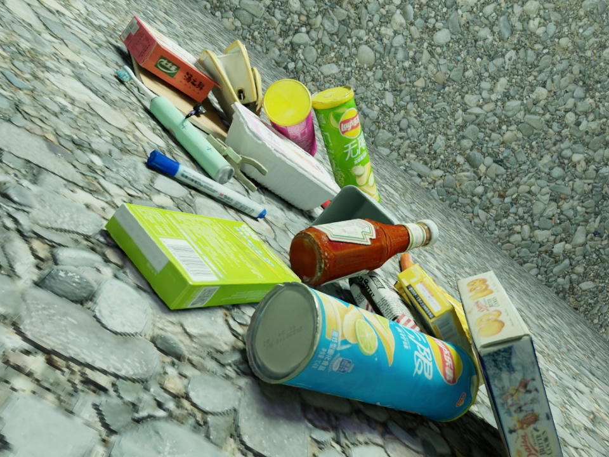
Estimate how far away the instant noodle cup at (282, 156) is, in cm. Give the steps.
Opposite edges: (231, 123), (333, 198)
Real size across the line of sight ≈ 18.0 cm
Size in pixels = √((333 - 231)² + (198 - 123)²) = 127 px
Focal length ≈ 580 px
Distance = focal length · real size / size in pixels = 580 · 18.0 / 127 = 82.2 cm
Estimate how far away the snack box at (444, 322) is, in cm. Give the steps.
Opposite edges: (394, 285), (481, 370)
Real size across the line of sight ≈ 13.7 cm
Size in pixels = √((481 - 394)² + (370 - 285)²) = 122 px
Distance = focal length · real size / size in pixels = 580 · 13.7 / 122 = 65.1 cm
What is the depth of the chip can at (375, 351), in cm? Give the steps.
Opposite edges: (248, 326), (478, 378)
Real size across the line of sight ≈ 18.6 cm
Size in pixels = √((478 - 248)² + (378 - 326)²) = 236 px
Distance = focal length · real size / size in pixels = 580 · 18.6 / 236 = 45.7 cm
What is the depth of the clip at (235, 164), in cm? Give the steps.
Opposite edges: (207, 139), (256, 186)
Real size across the line of sight ≈ 8.4 cm
Size in pixels = √((256 - 207)² + (186 - 139)²) = 68 px
Distance = focal length · real size / size in pixels = 580 · 8.4 / 68 = 71.6 cm
